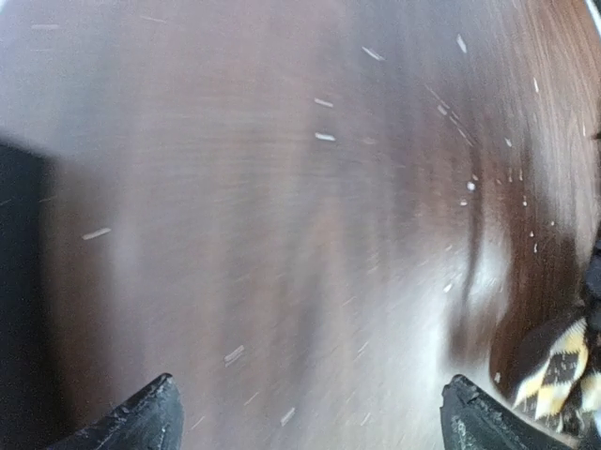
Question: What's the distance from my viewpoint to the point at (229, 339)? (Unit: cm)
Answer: 17.0

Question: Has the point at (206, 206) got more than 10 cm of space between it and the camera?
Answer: Yep.

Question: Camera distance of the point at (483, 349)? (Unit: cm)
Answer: 16.7

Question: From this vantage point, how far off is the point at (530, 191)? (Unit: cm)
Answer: 17.4

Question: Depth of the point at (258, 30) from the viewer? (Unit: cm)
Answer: 18.5

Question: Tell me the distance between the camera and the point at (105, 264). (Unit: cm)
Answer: 17.4

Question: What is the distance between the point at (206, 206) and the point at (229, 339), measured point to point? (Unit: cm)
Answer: 7.8

